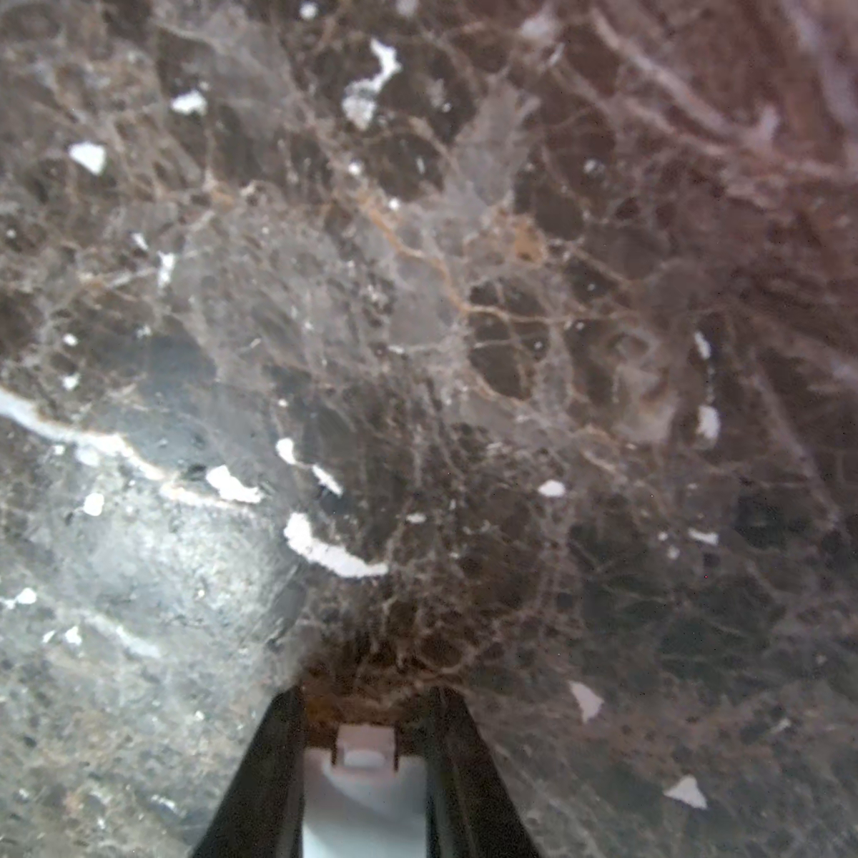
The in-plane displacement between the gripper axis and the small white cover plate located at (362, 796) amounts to 1 mm right and 18 mm down.
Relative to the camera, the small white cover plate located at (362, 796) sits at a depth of 99 mm.
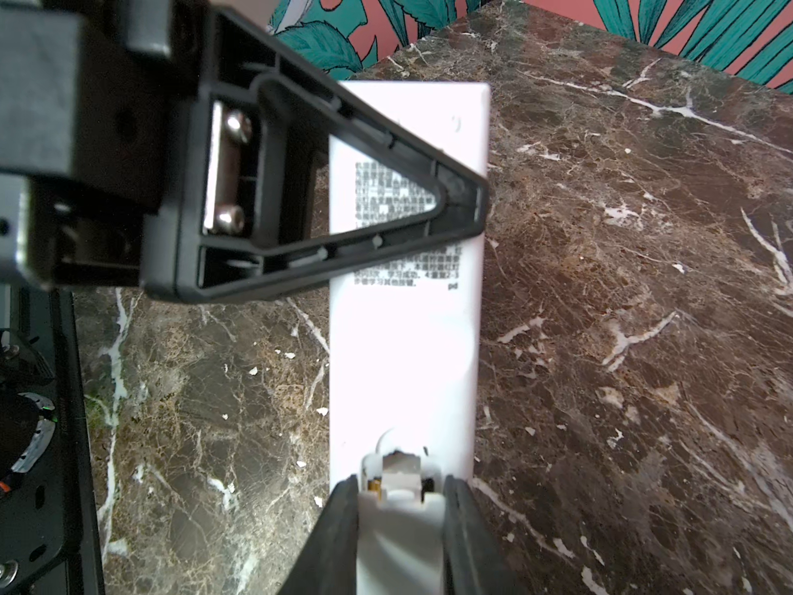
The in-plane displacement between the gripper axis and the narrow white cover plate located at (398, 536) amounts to 1 mm right and 2 mm down.
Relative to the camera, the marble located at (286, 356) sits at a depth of 273 mm.
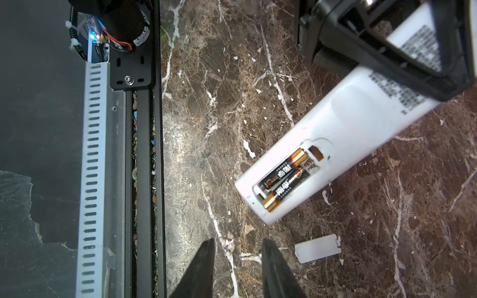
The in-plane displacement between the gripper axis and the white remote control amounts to 75 mm right and 47 mm up.
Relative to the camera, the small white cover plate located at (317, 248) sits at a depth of 238 mm.
